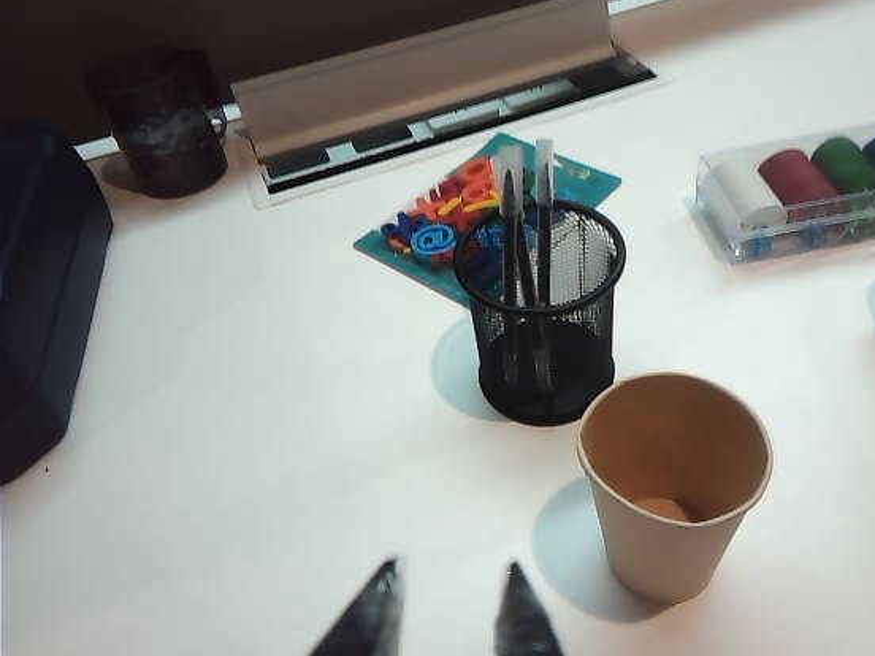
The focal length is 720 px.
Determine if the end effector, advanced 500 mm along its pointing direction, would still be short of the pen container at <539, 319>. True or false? false
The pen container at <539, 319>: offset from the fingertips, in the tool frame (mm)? 16 mm right, 97 mm down and 237 mm forward
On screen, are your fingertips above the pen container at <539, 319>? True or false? false
